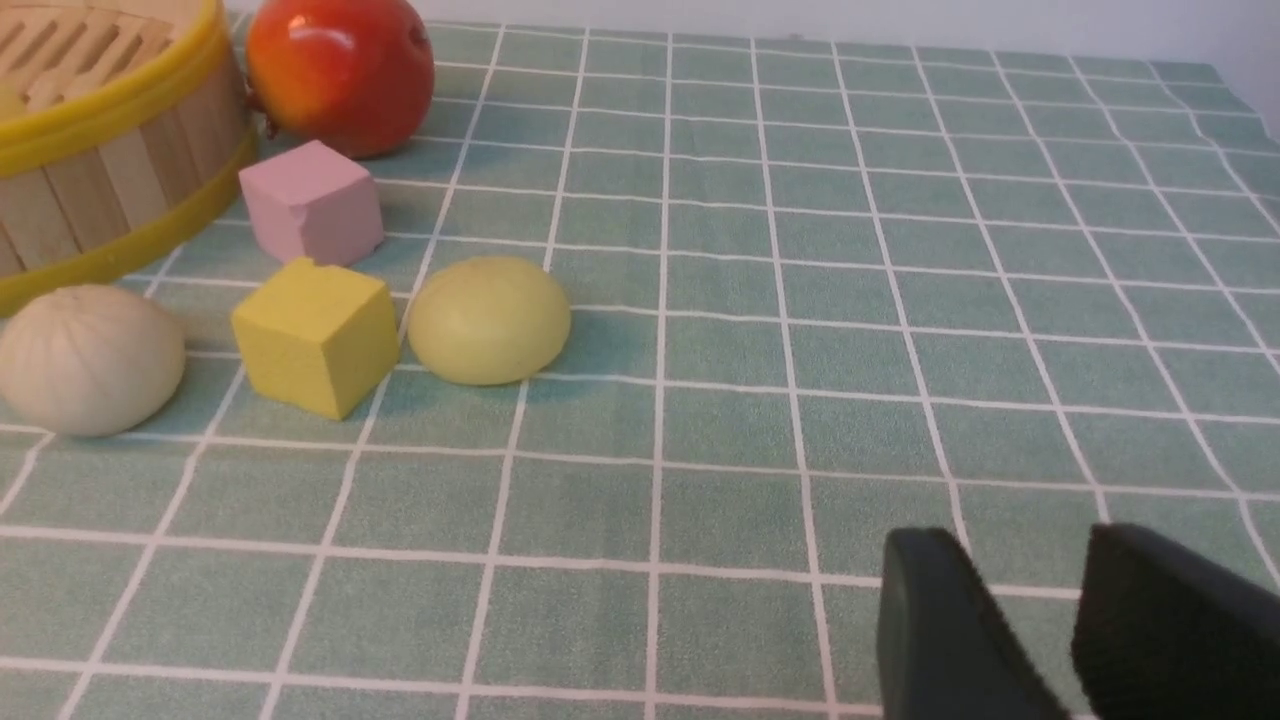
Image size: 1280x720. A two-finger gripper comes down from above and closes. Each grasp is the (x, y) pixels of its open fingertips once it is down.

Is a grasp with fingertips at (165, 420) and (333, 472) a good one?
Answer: No

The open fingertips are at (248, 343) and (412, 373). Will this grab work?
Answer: Yes

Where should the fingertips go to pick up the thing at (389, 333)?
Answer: [[230, 395], [407, 325]]

